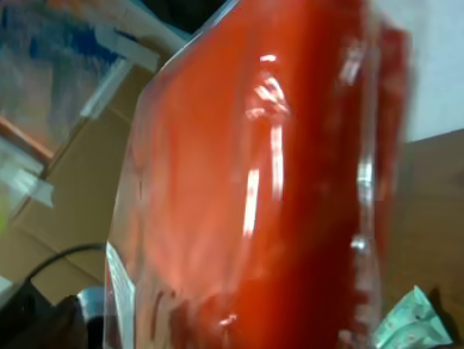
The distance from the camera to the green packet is forty-three centimetres.
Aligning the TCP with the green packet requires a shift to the right.
